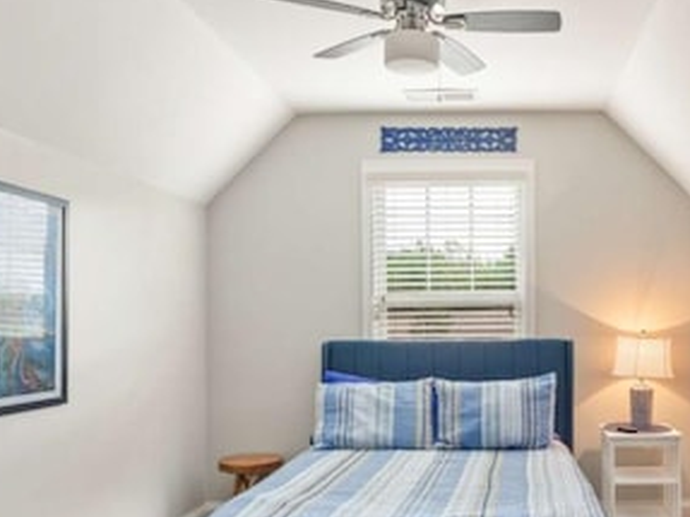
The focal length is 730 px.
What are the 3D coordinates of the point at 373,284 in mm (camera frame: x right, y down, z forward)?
(218, 181, 4857)

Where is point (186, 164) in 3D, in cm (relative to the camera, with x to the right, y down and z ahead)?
(-85, -52, 449)

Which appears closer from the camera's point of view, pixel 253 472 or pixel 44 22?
pixel 44 22

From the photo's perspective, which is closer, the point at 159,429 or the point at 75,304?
the point at 75,304

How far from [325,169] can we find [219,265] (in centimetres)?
94

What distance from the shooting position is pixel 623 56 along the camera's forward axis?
12.0ft

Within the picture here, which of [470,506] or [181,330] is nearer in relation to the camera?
[470,506]

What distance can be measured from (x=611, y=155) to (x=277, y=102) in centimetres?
213

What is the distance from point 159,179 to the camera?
4401 millimetres

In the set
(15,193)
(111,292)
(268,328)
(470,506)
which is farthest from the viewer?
(268,328)

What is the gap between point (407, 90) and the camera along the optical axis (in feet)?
13.8

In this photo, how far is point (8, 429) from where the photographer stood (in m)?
3.24

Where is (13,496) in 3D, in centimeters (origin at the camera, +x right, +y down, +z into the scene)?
(-130, 98, 325)

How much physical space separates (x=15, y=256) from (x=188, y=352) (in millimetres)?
1635

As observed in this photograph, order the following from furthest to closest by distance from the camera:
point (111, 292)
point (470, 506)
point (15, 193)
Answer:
1. point (111, 292)
2. point (15, 193)
3. point (470, 506)

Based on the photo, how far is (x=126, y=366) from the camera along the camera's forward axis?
413 cm

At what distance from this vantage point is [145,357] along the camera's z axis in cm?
431

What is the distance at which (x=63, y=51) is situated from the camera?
3135 mm

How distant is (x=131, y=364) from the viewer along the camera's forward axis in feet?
13.7

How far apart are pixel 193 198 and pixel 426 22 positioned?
2.41m

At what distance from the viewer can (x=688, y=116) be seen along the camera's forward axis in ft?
11.7

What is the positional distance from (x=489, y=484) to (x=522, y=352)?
4.82 feet

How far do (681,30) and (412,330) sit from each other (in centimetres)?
253
